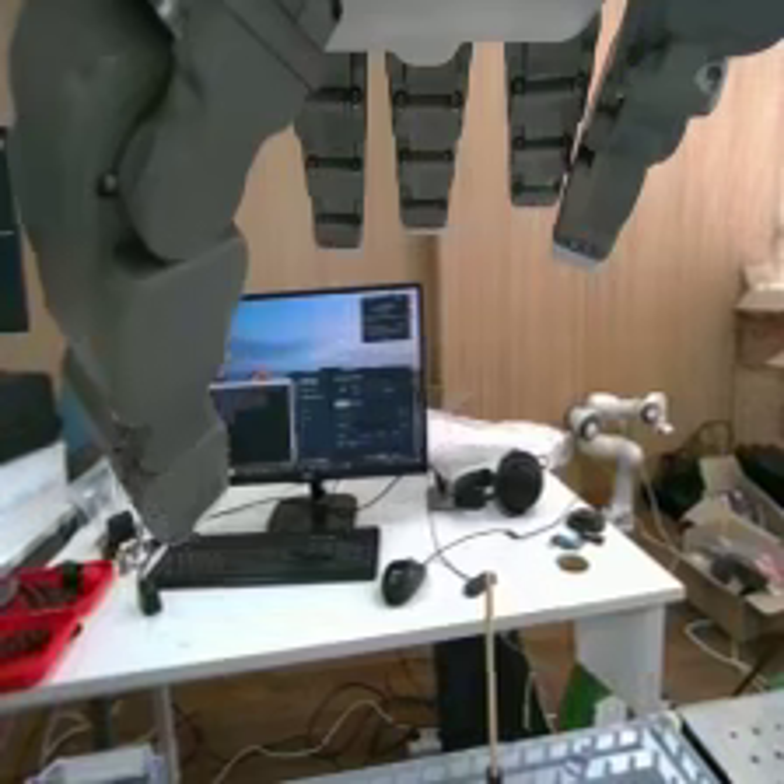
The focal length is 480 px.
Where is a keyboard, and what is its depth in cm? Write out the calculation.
Location: (348, 558)
Edge pixels: (158, 563), (375, 555)
Size in pixels = √((375 - 158)² + (563 - 555)²) = 217 px
Actual size ≈ 43.5 cm
Depth = focal length × actual size / size in pixels = 480 × 43.5 / 217 = 96.2 cm
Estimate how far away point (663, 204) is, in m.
2.84
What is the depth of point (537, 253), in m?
2.67
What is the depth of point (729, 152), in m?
2.86
